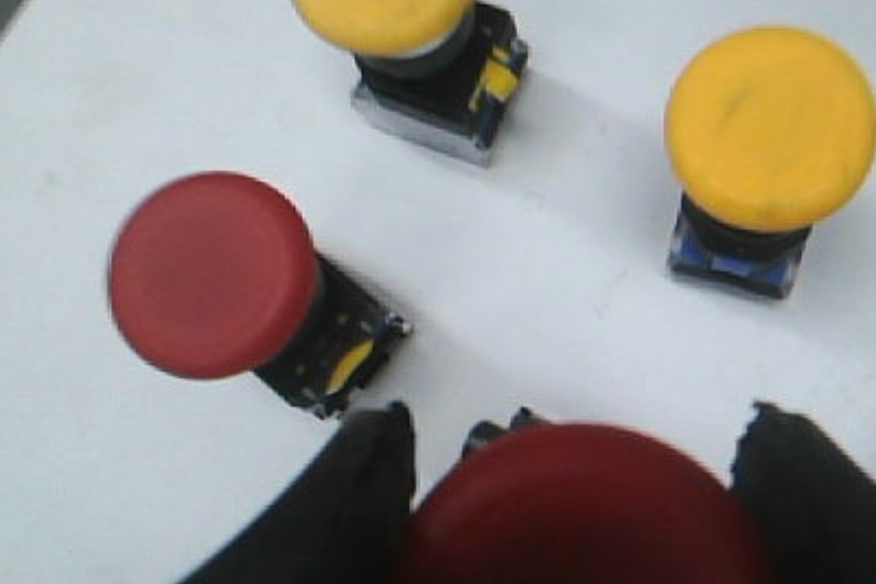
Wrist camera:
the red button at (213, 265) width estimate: 1.5 inches
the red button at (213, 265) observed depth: 7.7 inches
